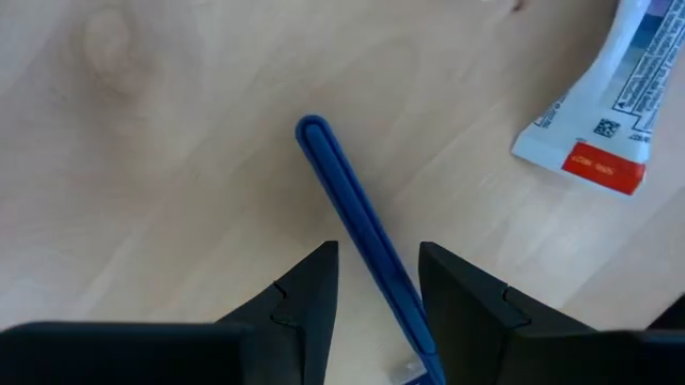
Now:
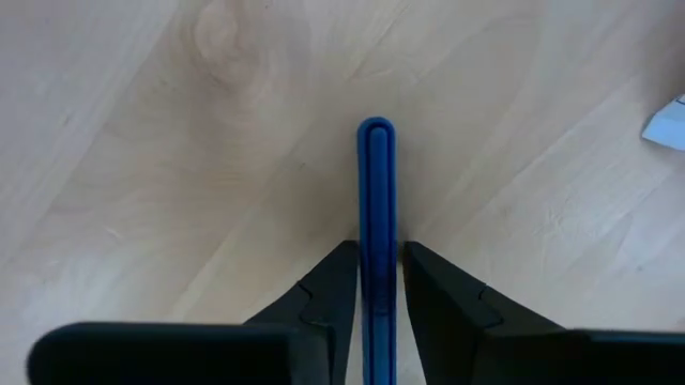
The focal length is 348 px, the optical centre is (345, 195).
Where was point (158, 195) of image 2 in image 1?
[50, 201]
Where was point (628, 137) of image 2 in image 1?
[500, 152]
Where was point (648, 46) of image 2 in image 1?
[511, 71]
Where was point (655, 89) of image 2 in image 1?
[520, 108]
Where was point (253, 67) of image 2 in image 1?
[147, 76]
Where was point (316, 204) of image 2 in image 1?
[217, 210]
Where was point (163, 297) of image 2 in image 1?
[59, 306]
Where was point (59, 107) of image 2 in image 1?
out of view
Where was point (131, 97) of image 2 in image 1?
[14, 101]
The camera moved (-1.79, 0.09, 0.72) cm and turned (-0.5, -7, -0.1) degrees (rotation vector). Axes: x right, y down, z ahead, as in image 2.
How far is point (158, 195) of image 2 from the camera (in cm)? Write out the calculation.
Same point in image 1: (50, 201)
Lens distortion: small
With the camera's turn undone = (50, 201) rotated by (0.5, 7, 0.1) degrees = (117, 197)
Shift in x = 117 − 158 = -41 px
Pixels from centre = 117 − 345 = -228 px
Depth = (focal length × move right − pixels from centre × move ahead) / shift = (348 × (-1.79) − (-228) × 0.72) / (-41) = (-622.92 − (-164.16)) / (-41) = -458.76 / (-41) = 11.2 cm
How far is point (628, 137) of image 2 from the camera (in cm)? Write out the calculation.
Same point in image 1: (500, 152)
Lens distortion: small
With the camera's turn undone = (500, 152) rotated by (0.5, 7, 0.1) degrees = (554, 146)
Shift in x = 554 − 628 = -74 px
Pixels from centre = 554 − 345 = 209 px
Depth = (focal length × move right − pixels from centre × move ahead) / shift = (348 × (-1.79) − 209 × 0.72) / (-74) = (-622.92 − 150.48) / (-74) = -773.4 / (-74) = 10.5 cm
